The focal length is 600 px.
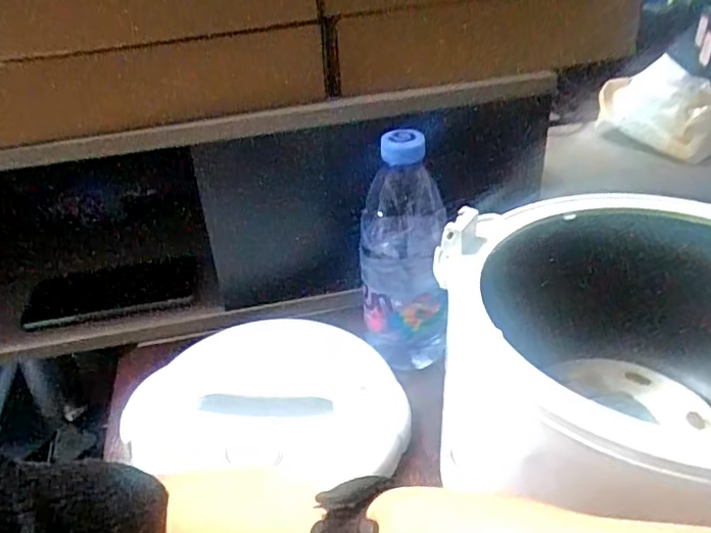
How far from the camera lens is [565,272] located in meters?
0.40

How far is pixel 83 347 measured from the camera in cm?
55.4

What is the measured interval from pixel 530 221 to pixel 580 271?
0.178ft

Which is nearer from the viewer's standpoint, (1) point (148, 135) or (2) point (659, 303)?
(2) point (659, 303)

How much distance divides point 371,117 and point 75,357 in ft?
1.17

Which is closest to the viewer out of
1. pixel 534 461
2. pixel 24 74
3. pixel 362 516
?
pixel 362 516

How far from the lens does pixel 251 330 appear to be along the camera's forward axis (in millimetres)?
531

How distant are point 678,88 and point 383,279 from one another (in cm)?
61.7

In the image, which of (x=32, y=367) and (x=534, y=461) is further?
(x=32, y=367)

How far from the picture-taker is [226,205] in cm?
54.4

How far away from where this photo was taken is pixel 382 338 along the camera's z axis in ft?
1.67

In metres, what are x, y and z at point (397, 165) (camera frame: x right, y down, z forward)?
(0.030, -0.073, 0.438)

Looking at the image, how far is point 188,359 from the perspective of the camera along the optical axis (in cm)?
49.7

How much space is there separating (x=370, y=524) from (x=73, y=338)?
1.365 ft

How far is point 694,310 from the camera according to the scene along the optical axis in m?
0.41

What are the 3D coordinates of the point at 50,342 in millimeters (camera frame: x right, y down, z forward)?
(-284, 71, 545)

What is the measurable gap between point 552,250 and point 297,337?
228 millimetres

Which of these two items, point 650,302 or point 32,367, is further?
point 32,367

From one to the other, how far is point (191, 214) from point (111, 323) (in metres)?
0.13

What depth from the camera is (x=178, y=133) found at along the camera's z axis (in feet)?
1.55

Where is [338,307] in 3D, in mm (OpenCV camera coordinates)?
(-17, 41, 595)

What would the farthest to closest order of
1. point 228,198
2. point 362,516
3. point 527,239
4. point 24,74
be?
point 228,198
point 24,74
point 527,239
point 362,516

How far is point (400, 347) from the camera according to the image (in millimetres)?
508
